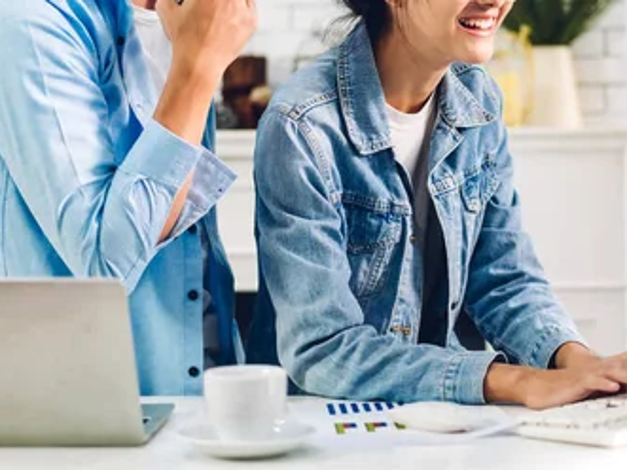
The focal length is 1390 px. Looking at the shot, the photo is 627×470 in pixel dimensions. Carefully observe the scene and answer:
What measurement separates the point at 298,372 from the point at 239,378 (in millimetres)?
356

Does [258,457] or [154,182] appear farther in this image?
[154,182]

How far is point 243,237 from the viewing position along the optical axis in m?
3.70

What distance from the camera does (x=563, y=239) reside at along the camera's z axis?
3690mm

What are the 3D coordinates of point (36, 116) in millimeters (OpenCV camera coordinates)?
(-314, -135, 1605)

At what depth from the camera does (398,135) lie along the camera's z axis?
6.27ft

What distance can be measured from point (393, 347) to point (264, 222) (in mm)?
240

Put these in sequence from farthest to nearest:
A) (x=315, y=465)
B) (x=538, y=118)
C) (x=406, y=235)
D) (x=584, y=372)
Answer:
(x=538, y=118)
(x=406, y=235)
(x=584, y=372)
(x=315, y=465)

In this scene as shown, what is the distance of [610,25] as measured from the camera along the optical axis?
3.82 metres

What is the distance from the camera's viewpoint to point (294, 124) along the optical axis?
1730 mm

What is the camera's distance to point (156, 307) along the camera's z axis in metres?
1.84

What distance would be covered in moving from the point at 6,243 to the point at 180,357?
0.87 feet

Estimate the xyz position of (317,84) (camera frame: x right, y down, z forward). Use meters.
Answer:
(0.01, -0.19, 1.81)

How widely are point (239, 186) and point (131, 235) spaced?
2106 mm

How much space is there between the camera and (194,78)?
168 centimetres

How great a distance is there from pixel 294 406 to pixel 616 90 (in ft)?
8.08

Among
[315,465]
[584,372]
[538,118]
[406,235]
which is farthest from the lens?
[538,118]

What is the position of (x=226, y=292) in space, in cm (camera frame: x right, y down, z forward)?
(-12, 8, 194)

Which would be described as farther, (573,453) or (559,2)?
(559,2)

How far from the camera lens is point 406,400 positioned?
160 cm

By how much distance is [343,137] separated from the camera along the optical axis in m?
1.79

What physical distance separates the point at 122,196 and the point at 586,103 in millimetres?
2471
